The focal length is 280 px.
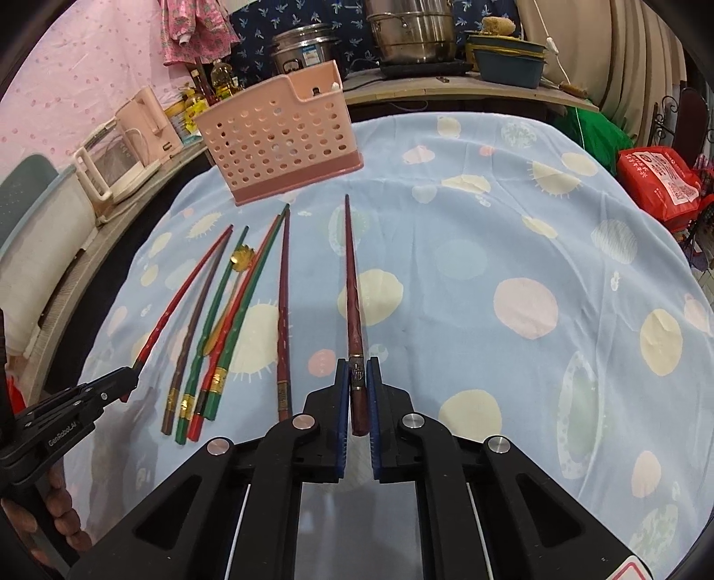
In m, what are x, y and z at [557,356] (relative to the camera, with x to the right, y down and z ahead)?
(0.116, 0.033, 0.130)

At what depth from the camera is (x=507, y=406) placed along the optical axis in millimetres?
125

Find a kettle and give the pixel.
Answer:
(120, 164)

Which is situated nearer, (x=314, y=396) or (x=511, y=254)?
(x=314, y=396)

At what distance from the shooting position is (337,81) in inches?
10.37

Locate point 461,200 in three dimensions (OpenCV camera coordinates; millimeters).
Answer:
(90, -88, 222)

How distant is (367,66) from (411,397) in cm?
128.7

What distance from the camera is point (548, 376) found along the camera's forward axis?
126mm

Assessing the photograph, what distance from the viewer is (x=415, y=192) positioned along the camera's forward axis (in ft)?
0.80

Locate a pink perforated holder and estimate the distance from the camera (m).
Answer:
[277,142], 0.280 m

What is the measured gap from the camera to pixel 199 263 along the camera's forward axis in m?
0.27

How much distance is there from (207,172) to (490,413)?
0.54 m

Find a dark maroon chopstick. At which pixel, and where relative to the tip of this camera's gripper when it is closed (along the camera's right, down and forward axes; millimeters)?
[352,285], offset (-6, -47, 66)

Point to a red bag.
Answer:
(660, 183)

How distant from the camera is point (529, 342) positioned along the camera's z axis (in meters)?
0.14

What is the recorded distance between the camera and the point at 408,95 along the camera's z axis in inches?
19.90

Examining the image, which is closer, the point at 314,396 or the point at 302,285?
the point at 314,396

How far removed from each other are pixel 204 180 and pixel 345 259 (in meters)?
0.38

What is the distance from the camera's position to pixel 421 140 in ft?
1.06

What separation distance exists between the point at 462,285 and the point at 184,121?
1.07 meters
